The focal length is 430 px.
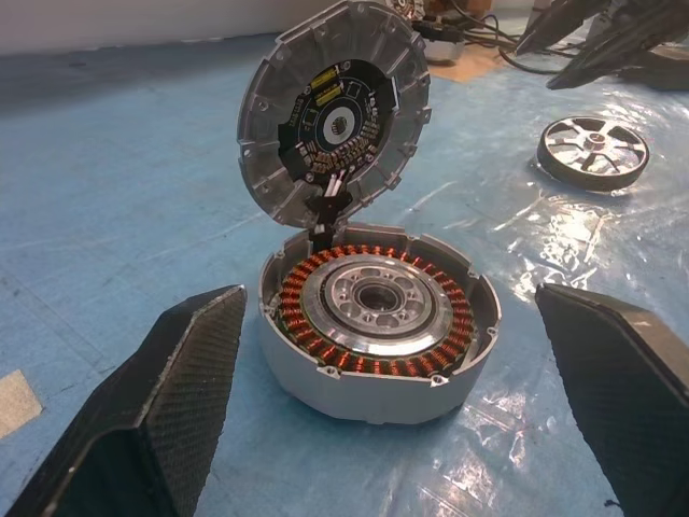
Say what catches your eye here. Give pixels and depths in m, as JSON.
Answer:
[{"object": "blue sheet", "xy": [129, 194], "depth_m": 0.259}, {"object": "housing", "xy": [377, 323], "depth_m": 0.156}, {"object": "rotor", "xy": [593, 154], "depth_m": 0.341}, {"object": "lid", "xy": [333, 112], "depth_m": 0.160}]

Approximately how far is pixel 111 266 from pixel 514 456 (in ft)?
0.646

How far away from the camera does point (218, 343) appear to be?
8.6cm

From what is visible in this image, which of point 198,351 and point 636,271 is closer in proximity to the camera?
point 198,351

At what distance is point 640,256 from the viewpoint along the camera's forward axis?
262mm

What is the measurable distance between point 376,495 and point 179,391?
0.315 feet

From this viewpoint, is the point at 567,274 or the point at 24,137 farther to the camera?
the point at 24,137

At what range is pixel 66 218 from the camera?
0.234 meters

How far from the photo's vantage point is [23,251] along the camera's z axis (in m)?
0.209

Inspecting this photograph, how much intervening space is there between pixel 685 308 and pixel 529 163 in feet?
0.601

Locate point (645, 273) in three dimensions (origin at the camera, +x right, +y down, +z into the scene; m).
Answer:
(0.179, 0.008, 0.249)

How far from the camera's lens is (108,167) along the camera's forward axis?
11.22 inches

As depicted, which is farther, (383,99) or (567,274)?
(567,274)

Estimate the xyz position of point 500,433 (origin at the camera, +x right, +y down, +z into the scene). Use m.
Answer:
(0.059, 0.066, 0.160)

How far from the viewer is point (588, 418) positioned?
0.271 feet

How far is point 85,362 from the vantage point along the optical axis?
0.161 m

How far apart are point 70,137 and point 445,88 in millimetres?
418

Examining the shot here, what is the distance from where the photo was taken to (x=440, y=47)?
0.602 m
